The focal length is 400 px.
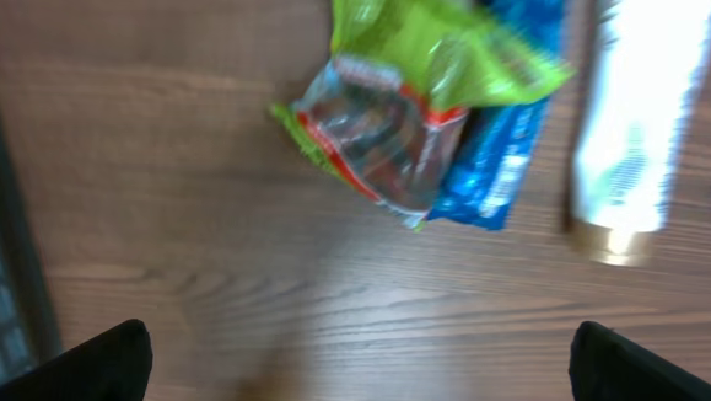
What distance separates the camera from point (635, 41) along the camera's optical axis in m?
0.241

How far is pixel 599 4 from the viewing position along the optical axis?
25.7cm

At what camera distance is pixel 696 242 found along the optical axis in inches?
12.03

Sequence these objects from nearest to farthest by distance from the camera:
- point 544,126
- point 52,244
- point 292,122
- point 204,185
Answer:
point 292,122 → point 544,126 → point 204,185 → point 52,244

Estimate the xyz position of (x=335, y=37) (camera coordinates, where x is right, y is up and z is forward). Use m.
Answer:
(-0.012, 0.102, 0.250)

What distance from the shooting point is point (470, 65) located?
21.6 centimetres

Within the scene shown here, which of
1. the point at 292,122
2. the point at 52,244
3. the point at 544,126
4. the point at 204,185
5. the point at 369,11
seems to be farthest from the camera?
the point at 52,244

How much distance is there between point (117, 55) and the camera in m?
0.284

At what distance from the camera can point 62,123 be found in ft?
0.987

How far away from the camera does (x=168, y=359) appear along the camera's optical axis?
1.190 feet

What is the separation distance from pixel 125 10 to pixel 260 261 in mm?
206

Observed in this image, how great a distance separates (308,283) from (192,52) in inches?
7.74

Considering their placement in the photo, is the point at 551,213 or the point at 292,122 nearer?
the point at 292,122

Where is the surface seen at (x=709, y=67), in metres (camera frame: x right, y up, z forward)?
(0.239, 0.090, 0.268)

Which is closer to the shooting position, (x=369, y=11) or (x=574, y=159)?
(x=369, y=11)

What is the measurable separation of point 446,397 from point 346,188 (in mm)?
216

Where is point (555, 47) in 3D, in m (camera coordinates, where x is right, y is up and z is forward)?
(0.120, 0.092, 0.239)

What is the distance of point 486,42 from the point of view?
21.0 cm

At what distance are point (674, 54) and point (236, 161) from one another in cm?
29.8

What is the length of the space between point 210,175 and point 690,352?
0.424 m

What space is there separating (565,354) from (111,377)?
0.098 m

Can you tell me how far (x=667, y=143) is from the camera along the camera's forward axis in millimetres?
247

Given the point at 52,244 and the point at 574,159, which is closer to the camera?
the point at 574,159
